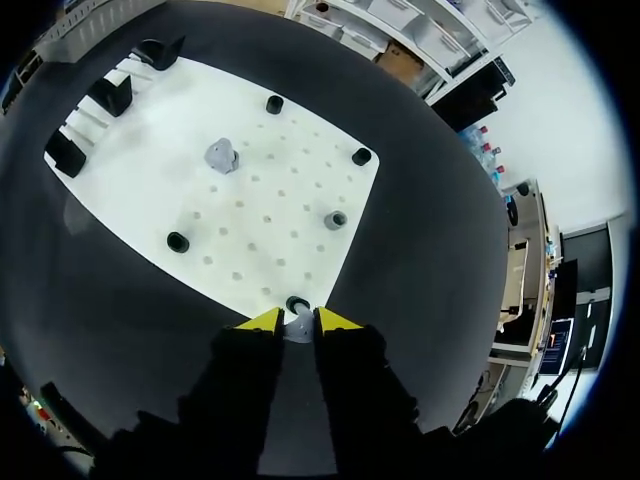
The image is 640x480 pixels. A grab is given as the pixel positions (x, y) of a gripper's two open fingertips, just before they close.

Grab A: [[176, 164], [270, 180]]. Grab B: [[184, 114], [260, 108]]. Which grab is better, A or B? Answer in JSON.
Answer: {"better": "A", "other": "misses"}

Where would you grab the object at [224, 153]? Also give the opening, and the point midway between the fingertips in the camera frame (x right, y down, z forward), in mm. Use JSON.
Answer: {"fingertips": [[178, 174], [265, 167]], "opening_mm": 56, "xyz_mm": [-52, -39, 118]}

